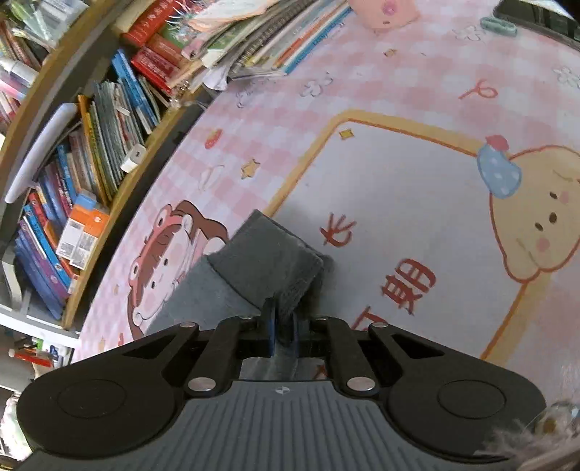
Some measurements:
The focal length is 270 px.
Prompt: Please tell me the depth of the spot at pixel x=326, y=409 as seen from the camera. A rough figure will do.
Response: 48 millimetres

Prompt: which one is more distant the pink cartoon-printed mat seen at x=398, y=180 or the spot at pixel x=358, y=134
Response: The spot at pixel x=358, y=134

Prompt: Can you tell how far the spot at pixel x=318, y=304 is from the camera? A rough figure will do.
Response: 174 millimetres

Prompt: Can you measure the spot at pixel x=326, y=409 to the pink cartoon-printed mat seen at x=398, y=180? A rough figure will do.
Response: 160 millimetres

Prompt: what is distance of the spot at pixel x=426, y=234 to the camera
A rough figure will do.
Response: 145 millimetres

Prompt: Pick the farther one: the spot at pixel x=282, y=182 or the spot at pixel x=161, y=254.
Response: The spot at pixel x=161, y=254

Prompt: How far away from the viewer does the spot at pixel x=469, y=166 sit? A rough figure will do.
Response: 139 millimetres

